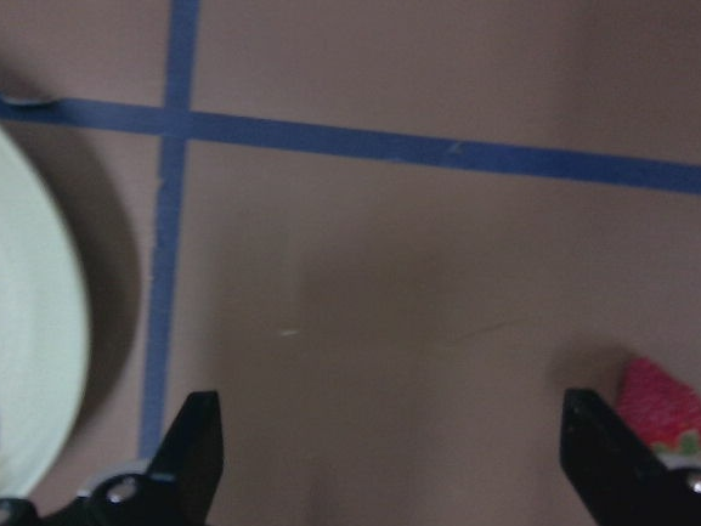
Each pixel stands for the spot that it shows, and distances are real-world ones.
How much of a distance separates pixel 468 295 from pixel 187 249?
106 millimetres

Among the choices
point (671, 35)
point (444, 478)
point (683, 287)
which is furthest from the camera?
point (444, 478)

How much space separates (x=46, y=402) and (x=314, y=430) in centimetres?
10.2

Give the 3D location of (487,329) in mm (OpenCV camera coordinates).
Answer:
(52, 25, 215)

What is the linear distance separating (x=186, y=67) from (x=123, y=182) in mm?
47

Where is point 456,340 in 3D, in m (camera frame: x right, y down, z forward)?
(0.040, 0.030, 0.217)

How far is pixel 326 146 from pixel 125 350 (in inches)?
4.39

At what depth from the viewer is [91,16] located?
19.3 centimetres

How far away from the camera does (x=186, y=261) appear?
21.3 cm

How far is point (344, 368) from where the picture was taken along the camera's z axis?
22.1 centimetres

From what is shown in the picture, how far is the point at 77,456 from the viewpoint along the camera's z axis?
0.768ft

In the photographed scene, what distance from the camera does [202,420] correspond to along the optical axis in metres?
0.128

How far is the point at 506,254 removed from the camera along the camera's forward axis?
0.683 feet

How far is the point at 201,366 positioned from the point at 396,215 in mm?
97

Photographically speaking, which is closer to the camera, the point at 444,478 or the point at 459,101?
the point at 459,101

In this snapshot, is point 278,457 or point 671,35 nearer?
point 671,35

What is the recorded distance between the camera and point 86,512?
9.4cm

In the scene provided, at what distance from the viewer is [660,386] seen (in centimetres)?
20.0

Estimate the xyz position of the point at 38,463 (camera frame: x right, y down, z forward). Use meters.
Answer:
(-0.116, 0.075, 0.210)

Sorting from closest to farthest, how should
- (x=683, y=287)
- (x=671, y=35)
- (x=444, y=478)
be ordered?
(x=671, y=35)
(x=683, y=287)
(x=444, y=478)

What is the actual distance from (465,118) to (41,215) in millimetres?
149

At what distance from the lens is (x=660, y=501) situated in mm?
99
